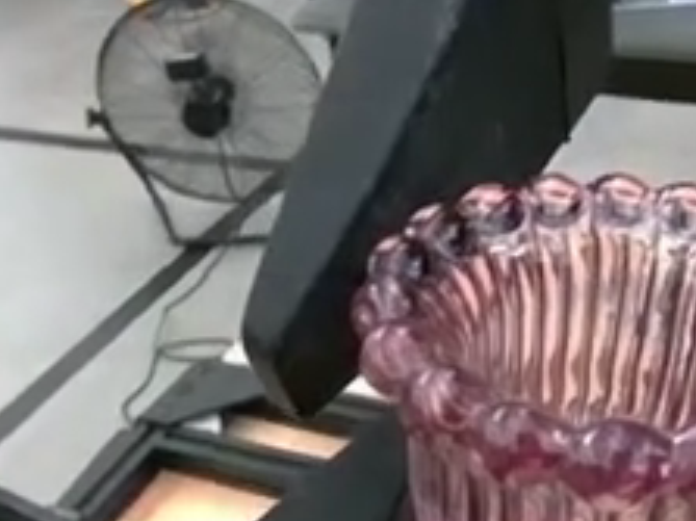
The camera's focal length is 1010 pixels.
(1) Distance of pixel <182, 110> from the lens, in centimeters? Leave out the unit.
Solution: 249.9
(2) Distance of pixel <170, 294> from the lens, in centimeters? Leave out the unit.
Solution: 253.2
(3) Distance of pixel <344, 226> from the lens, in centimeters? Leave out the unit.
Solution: 9.8
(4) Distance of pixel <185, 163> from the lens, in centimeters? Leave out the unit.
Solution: 255.3
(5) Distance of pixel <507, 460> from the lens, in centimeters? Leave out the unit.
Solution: 6.7
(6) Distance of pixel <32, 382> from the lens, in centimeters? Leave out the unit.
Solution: 229.8
